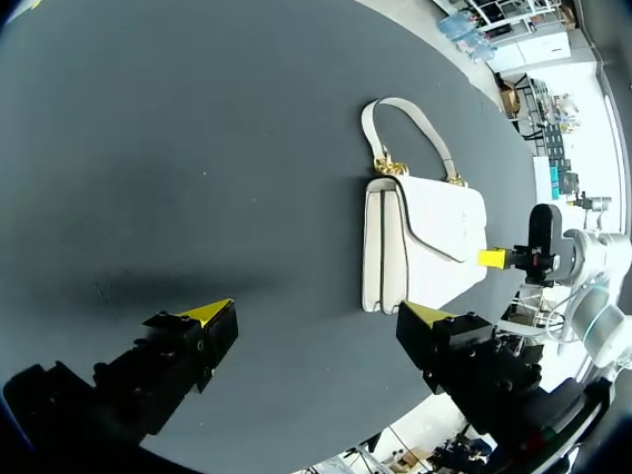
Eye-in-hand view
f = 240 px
closer to camera (pixel <367, 214> vs pixel <220, 289>): pixel <220, 289>
pixel <297, 59>–pixel <220, 289> distance: 219 mm
estimated depth of pixel <346, 193>: 218 mm
pixel <335, 229> ↔ pixel <299, 145> distance: 82 mm
straight-line distance pixel <346, 193> to pixel <406, 364>: 271 mm
pixel <406, 364> depth beyond pixel <335, 229>: 84 mm
distance camera to pixel <299, 145>: 191 mm
pixel <297, 59> distance from lens: 179 mm
